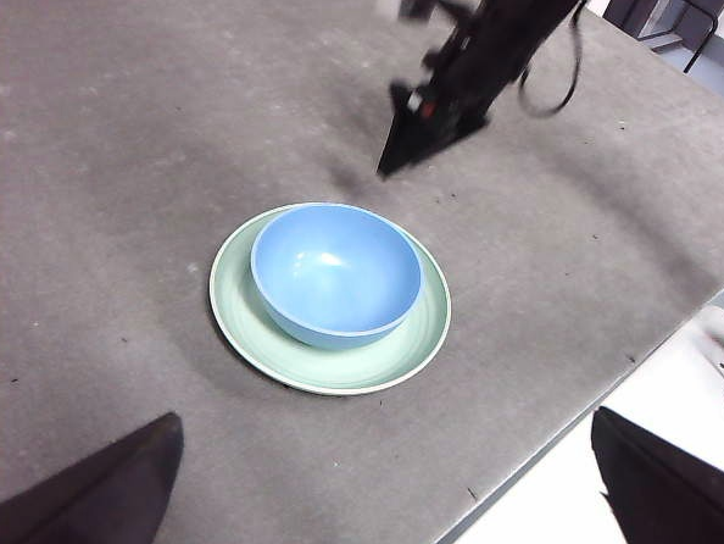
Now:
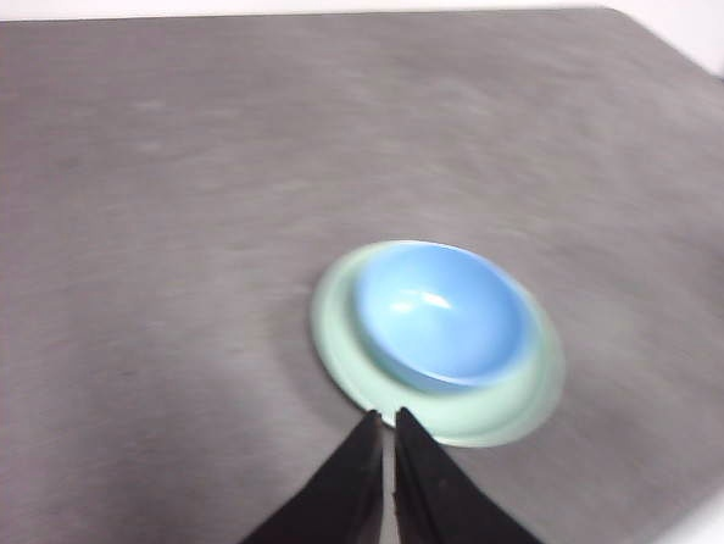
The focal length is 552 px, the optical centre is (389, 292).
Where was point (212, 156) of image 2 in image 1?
[79, 138]
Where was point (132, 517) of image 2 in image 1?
hidden
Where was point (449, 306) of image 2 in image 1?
[342, 263]
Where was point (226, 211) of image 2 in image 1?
[100, 195]
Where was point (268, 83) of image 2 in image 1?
[134, 53]
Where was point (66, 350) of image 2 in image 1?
out of view
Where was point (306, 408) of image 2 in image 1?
[209, 385]
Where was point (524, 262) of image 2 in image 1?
[419, 212]
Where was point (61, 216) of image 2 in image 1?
out of view
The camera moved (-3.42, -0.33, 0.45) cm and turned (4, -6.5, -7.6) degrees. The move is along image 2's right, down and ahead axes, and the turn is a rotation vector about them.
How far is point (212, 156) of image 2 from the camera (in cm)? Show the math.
Match in image 1: (79, 138)
Lens distortion: small
With the camera's turn undone = (79, 138) rotated by (-4, 6.5, 7.6) degrees = (180, 153)
Shift in x = 180 - 212 = -32 px
Pixels from centre = 180 - 389 = -209 px
Depth = (focal length × move right - pixels from centre × move ahead) / shift = (552 × (-3.42) - (-209) × 0.45) / (-32) = (-1887.84 - (-94.05)) / (-32) = -1793.79 / (-32) = 56.1 cm
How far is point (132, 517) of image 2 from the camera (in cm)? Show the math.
Match in image 1: hidden, so can't triangulate
Depth by eye ≈ 33.8 cm
